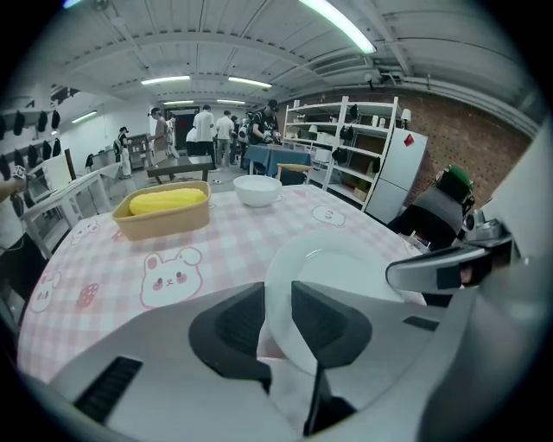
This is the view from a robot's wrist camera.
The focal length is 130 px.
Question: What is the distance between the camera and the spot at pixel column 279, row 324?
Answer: Looking through the camera, the spot at pixel column 279, row 324 is about 4.1in away.

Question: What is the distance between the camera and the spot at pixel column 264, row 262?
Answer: Looking through the camera, the spot at pixel column 264, row 262 is about 6.4in away.

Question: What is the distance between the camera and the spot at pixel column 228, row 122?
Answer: Looking through the camera, the spot at pixel column 228, row 122 is about 118.1in away.

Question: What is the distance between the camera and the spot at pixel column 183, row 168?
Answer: Looking through the camera, the spot at pixel column 183, row 168 is about 43.3in away.

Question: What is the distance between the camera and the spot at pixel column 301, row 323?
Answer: Looking through the camera, the spot at pixel column 301, row 323 is about 3.6in away.

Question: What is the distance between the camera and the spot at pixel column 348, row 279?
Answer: Looking through the camera, the spot at pixel column 348, row 279 is about 5.3in away.

